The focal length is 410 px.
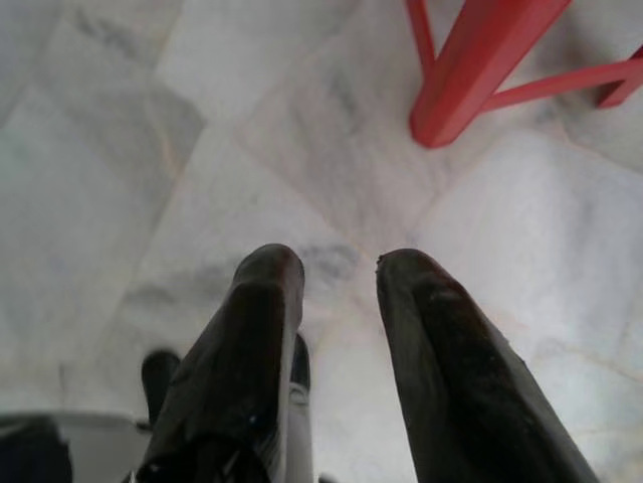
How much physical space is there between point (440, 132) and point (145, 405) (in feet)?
2.032

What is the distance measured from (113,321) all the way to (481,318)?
0.699m

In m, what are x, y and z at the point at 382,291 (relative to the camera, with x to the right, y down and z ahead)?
(0.015, 0.013, 0.097)

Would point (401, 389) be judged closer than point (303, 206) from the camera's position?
Yes

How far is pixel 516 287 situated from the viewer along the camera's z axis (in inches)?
24.43

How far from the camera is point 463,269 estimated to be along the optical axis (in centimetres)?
62.5

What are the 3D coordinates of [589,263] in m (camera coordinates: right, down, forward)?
(0.416, 0.041, 0.618)

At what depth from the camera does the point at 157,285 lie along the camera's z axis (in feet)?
2.140

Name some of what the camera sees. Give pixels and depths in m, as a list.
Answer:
- red stool leg [472, 71]: 0.437 m

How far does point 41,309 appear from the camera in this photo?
2.176 ft

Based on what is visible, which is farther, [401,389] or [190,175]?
[190,175]

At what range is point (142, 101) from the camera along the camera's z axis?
26.61 inches

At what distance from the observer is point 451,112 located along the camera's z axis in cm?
52.3

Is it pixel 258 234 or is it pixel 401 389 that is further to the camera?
pixel 258 234

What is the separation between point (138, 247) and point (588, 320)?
2.348 ft

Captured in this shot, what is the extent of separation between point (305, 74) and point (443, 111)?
248mm

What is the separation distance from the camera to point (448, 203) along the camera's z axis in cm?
63.2

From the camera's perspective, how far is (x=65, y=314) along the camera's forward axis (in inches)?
25.97
